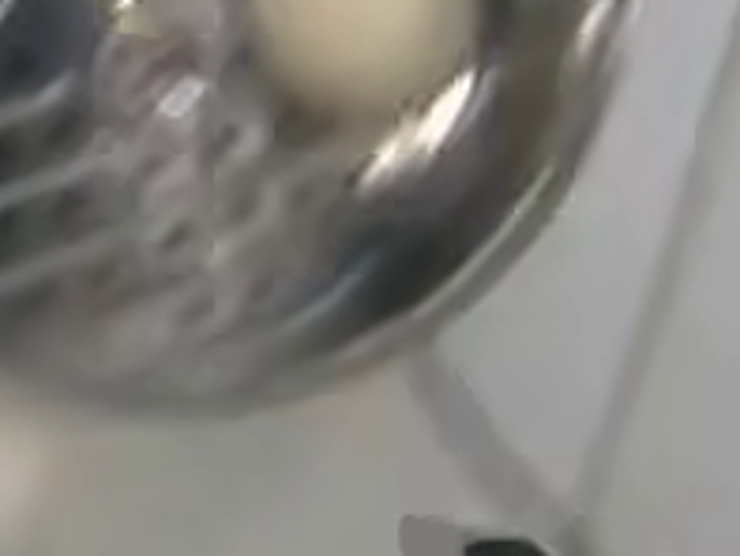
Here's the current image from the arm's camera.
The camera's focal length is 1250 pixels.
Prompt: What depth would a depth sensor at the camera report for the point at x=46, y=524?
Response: Approximately 49.6cm.

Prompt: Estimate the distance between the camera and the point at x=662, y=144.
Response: I'd estimate 63.4cm.

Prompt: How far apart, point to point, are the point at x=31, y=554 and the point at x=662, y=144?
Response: ~35.4cm

